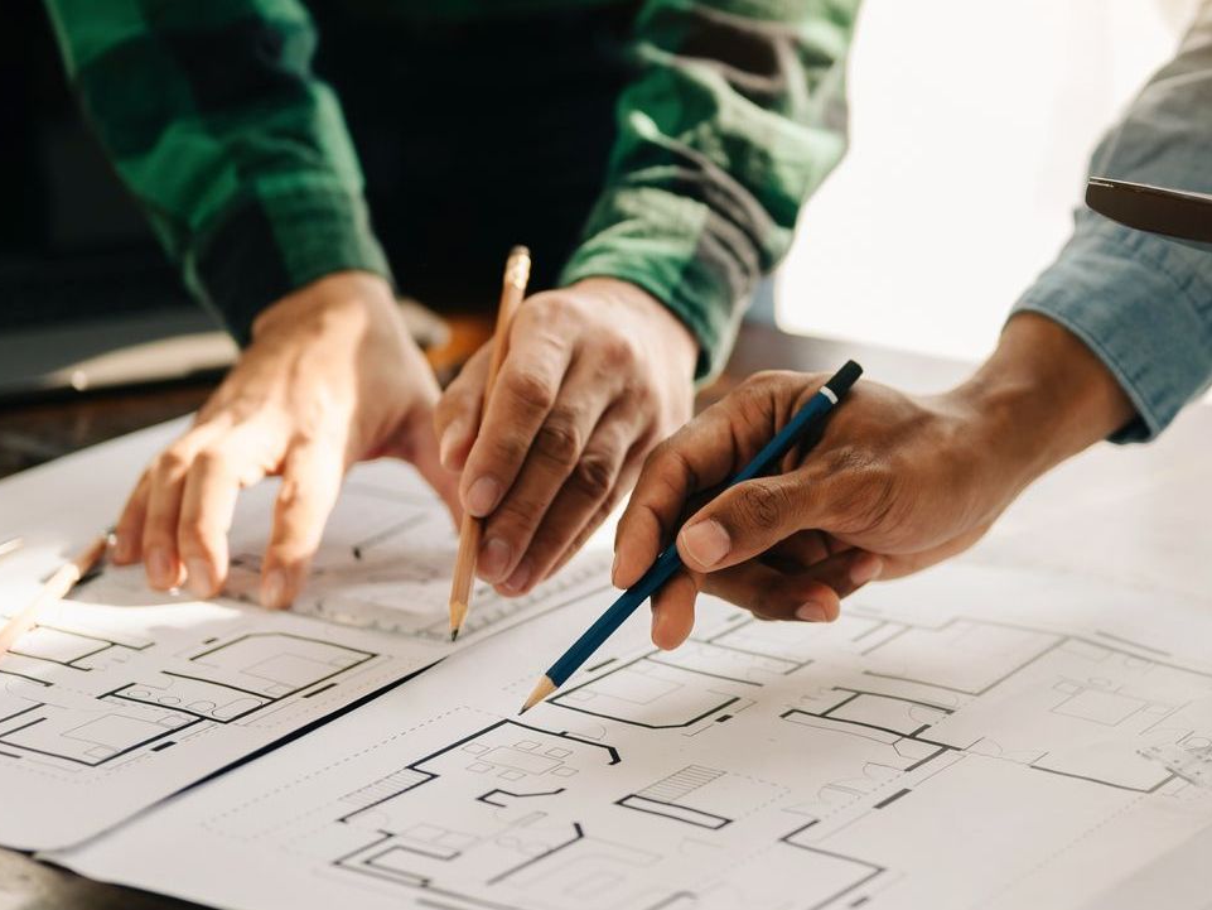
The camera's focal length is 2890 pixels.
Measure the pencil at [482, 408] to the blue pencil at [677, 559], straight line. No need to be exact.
16 cm
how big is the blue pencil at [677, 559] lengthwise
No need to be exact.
18 cm
